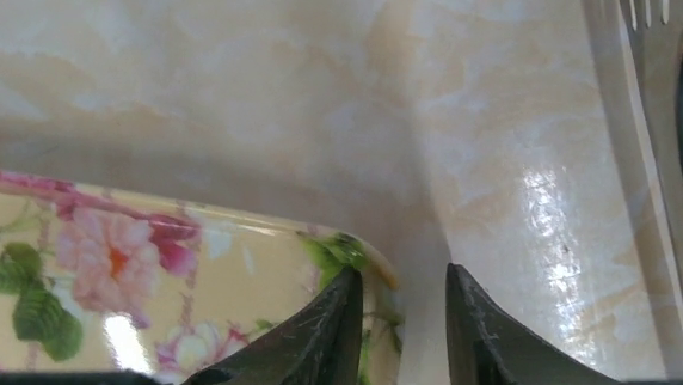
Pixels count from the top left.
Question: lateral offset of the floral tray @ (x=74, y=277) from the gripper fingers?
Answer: Looks like 3.9 inches to the left.

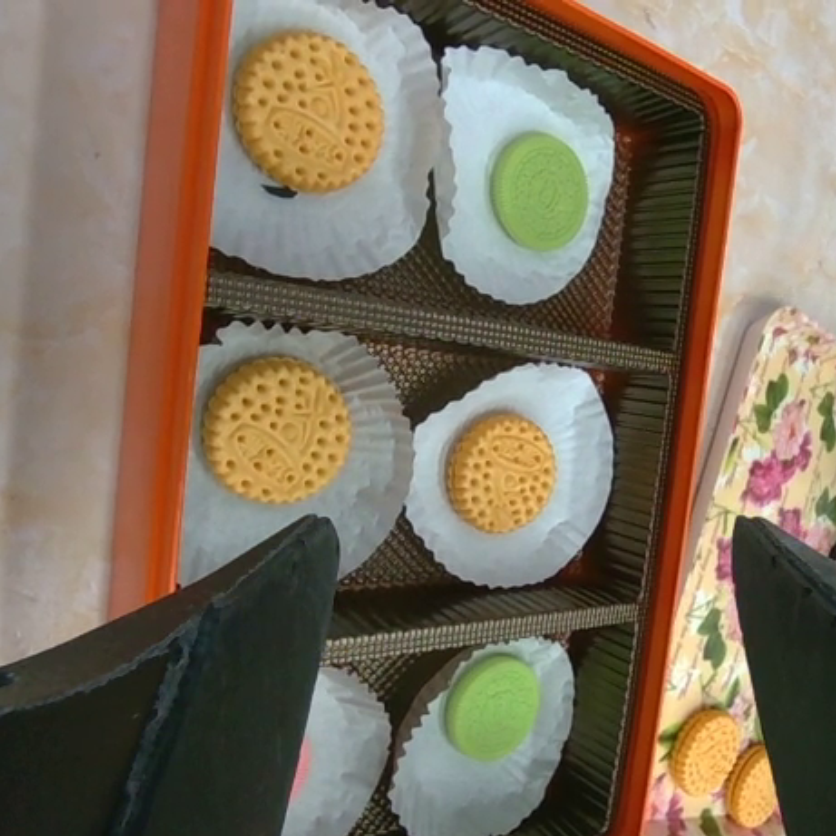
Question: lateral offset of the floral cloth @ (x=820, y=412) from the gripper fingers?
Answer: Looks like 6.8 inches to the right.

